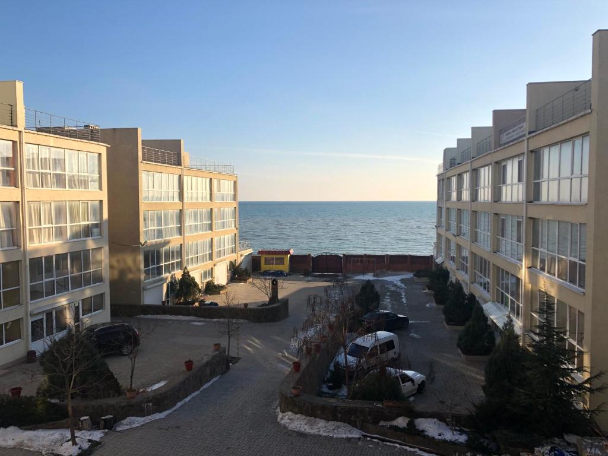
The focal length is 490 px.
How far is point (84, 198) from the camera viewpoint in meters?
25.0

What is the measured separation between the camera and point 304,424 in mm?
13641

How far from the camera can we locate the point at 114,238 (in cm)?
3080

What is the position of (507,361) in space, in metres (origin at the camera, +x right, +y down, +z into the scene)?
(5.67, 3.72, 13.77)

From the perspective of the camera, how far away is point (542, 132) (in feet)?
56.1

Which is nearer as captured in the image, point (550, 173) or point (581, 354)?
point (581, 354)

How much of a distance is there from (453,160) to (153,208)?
76.8 feet

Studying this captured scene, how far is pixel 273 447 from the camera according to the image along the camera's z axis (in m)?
12.6

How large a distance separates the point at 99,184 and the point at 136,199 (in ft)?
14.3

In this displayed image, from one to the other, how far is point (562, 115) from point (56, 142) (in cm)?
2128

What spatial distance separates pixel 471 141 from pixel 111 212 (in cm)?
2251

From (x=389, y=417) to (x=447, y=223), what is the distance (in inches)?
1114

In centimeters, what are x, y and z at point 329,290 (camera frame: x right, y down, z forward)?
(201, 498, 3928)

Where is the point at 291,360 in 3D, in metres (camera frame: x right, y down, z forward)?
(-0.53, 5.81, 21.64)

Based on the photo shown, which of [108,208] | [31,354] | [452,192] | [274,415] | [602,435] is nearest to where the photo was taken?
[602,435]

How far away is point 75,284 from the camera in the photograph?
2459 cm

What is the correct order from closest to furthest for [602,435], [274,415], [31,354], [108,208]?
[602,435], [274,415], [31,354], [108,208]

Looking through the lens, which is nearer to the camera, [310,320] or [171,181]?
[310,320]

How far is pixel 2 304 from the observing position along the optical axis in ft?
65.6

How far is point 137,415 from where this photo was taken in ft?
47.0

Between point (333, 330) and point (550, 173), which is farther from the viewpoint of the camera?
point (333, 330)

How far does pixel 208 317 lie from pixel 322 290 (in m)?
14.8

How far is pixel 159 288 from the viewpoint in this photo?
33.3 metres
